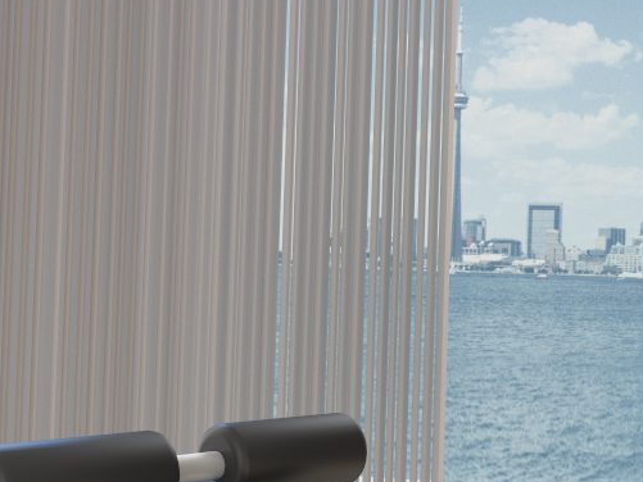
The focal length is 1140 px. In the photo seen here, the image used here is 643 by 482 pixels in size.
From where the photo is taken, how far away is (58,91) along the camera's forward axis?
2550mm

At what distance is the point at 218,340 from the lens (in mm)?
2587

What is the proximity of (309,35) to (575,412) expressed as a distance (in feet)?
97.6

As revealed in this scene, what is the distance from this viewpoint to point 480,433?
31880 millimetres

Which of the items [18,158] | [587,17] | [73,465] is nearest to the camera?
[73,465]

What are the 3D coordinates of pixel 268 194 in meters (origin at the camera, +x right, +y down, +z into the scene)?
(-0.12, -0.11, 2.61)

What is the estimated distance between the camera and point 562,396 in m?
31.2

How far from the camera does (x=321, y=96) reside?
264 centimetres

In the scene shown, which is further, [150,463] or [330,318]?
[330,318]

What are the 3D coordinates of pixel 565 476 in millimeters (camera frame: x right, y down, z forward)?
(6767, 6553, 31105)

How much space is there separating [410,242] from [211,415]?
2.00ft

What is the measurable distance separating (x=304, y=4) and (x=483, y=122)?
1183 inches

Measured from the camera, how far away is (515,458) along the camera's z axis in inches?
1242

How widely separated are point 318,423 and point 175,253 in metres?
1.37

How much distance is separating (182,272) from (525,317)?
29729 mm

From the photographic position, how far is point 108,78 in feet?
8.36

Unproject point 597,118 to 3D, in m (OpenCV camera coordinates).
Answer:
(7.68, -3.42, 31.20)

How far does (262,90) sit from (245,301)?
48 centimetres

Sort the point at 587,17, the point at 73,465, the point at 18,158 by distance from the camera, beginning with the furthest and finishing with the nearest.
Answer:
1. the point at 587,17
2. the point at 18,158
3. the point at 73,465

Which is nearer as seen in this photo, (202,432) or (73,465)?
(73,465)

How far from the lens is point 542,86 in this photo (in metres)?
31.7

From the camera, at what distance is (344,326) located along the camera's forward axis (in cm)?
264
